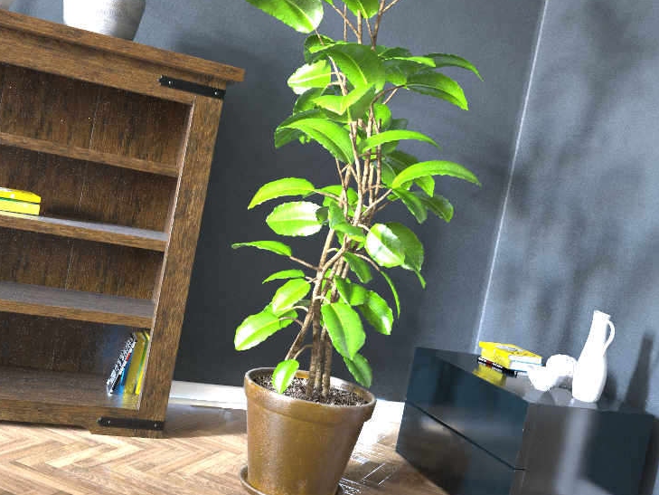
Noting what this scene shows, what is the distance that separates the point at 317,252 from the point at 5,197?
1.15 m

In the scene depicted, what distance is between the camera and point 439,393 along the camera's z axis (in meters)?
2.63

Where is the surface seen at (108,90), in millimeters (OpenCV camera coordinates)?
(-741, -526, 2672)

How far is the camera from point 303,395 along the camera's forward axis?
2.22 metres

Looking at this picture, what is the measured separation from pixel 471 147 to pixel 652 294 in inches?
39.4

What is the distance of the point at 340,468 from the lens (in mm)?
2197

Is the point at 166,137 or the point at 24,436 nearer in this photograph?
the point at 24,436

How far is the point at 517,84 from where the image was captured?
3.33 metres

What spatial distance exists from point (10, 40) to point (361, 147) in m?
1.02

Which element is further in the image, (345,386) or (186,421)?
(186,421)

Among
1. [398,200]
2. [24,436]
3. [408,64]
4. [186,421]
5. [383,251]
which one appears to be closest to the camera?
[383,251]

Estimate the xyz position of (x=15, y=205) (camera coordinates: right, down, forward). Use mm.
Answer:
(-956, -127, 2415)

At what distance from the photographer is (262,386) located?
89.0 inches

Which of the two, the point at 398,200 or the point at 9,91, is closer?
the point at 9,91

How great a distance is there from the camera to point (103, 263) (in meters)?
2.74

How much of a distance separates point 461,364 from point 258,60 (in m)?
1.29

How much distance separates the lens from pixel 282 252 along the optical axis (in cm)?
209

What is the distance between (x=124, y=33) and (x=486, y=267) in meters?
1.77

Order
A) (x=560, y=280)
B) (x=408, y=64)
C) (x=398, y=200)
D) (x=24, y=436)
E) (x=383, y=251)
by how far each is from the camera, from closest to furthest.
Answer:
(x=383, y=251) < (x=24, y=436) < (x=408, y=64) < (x=560, y=280) < (x=398, y=200)

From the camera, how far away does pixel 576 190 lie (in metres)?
2.98

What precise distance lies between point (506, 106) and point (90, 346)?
6.21ft

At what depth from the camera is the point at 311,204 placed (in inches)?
97.9

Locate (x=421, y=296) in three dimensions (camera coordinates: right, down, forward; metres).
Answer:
(0.37, 0.20, 3.28)
